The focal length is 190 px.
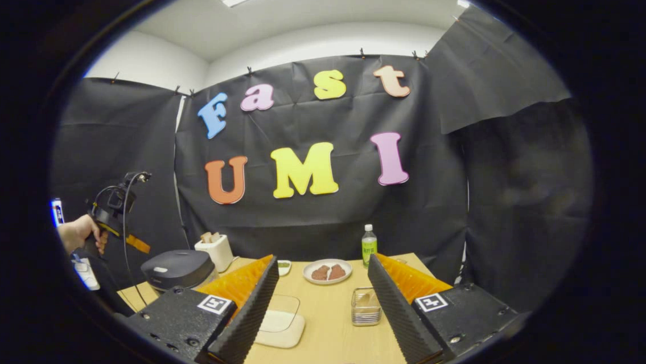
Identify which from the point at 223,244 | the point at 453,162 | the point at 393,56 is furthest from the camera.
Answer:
the point at 393,56

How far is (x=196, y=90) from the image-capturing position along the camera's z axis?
106.1 centimetres

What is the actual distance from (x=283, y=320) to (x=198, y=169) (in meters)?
1.059

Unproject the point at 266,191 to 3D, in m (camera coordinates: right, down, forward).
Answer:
(-0.309, 0.059, 0.954)

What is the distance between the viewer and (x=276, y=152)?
98.1cm

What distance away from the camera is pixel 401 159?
88.1 centimetres

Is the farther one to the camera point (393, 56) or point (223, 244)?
point (393, 56)

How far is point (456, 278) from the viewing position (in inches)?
31.04

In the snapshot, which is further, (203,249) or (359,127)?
(359,127)

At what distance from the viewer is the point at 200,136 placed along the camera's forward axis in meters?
0.973

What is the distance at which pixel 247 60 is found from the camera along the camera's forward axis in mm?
1346

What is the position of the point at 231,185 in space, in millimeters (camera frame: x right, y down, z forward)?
(-525, 20, 958)

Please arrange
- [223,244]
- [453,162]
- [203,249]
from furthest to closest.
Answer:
[453,162], [223,244], [203,249]

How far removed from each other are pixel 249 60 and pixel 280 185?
1593 millimetres

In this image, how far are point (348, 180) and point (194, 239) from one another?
109.2 cm

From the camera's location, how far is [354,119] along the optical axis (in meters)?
0.943

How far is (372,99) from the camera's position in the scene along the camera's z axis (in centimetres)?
92.7

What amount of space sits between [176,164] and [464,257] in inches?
80.35

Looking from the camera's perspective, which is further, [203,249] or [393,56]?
[393,56]

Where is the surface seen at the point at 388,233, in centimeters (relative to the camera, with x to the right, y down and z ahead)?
(34.8, 30.9, 88.4)

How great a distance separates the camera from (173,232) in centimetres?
79.9

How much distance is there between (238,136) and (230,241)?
2.324ft

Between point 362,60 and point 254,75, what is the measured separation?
753mm
